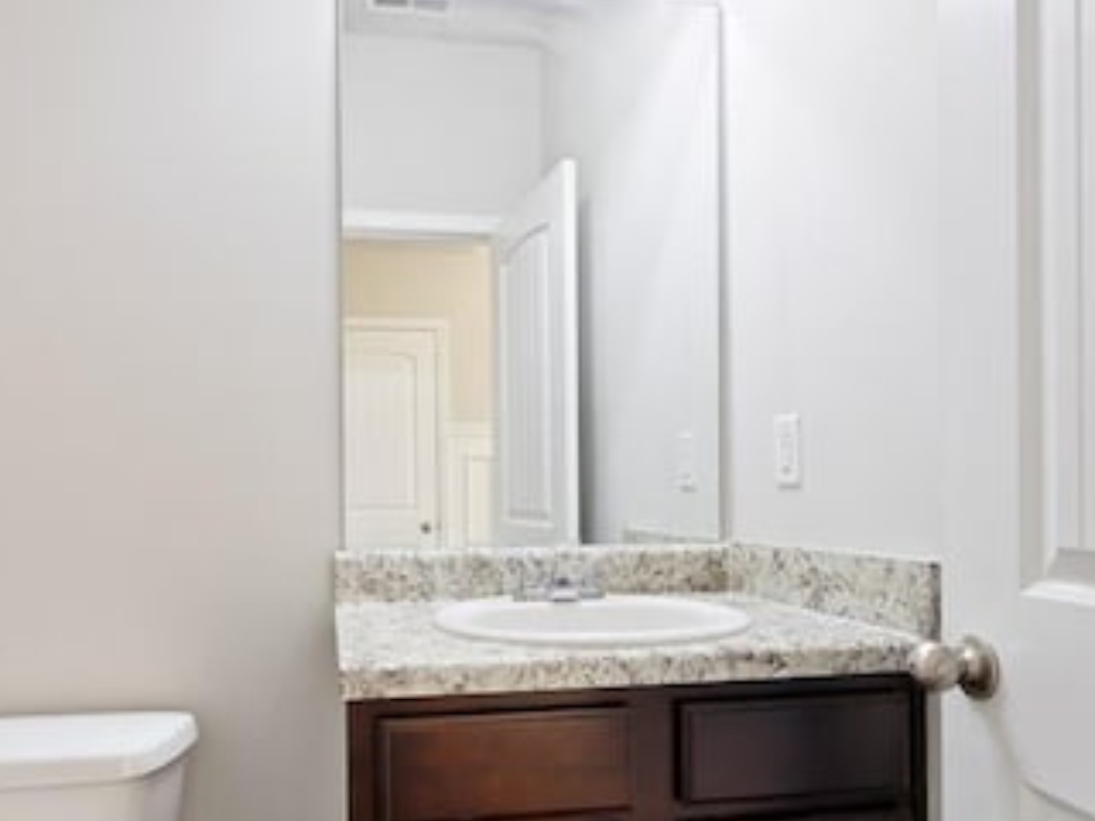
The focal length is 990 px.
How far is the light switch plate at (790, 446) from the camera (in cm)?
163.0
